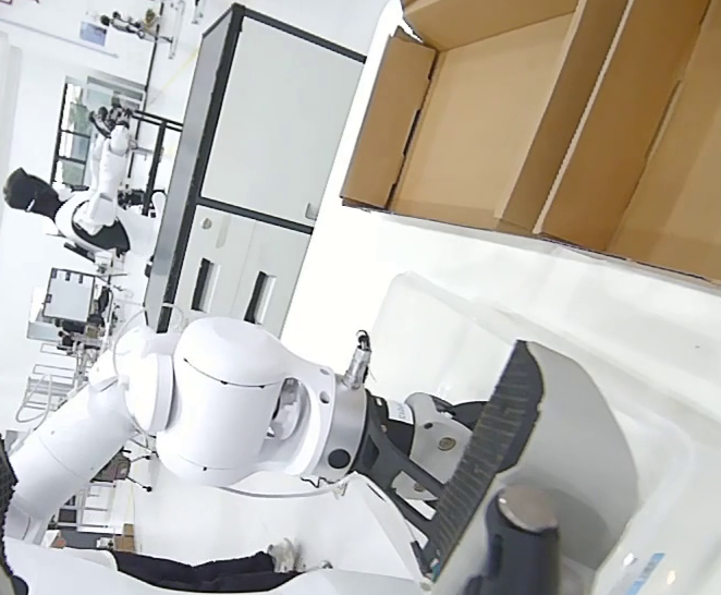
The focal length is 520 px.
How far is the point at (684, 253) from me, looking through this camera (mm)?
About 393mm.

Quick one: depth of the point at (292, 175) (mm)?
The depth is 1133mm.

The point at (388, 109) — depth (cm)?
That's 71cm.

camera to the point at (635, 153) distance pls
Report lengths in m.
Depth: 0.43m.

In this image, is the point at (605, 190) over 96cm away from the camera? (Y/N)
N

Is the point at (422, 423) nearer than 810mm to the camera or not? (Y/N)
Y

